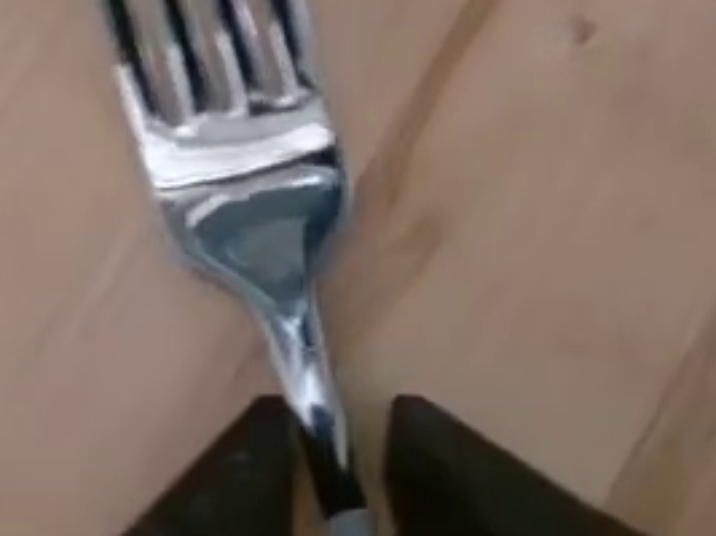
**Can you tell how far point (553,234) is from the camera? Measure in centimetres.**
Around 9.7 centimetres.

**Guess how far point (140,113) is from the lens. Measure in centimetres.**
Close to 9.4 centimetres.

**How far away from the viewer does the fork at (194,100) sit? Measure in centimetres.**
It's roughly 9.4 centimetres from the lens.

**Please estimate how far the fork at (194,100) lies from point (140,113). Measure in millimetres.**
roughly 6 millimetres

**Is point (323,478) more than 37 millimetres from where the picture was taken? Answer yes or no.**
yes

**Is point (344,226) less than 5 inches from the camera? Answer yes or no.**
yes

